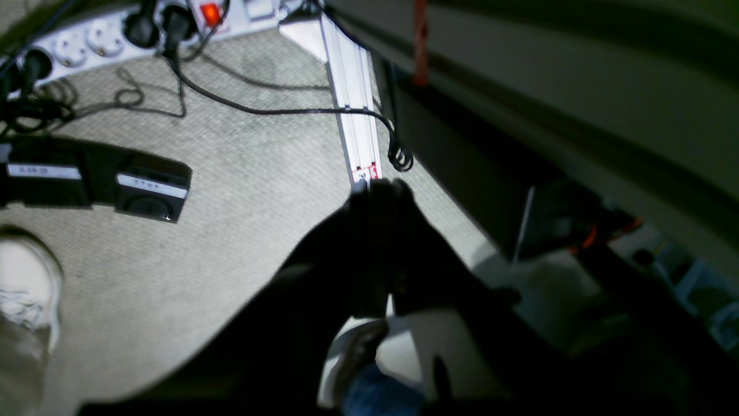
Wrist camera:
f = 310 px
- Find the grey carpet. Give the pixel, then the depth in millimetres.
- (242, 190), 615 mm
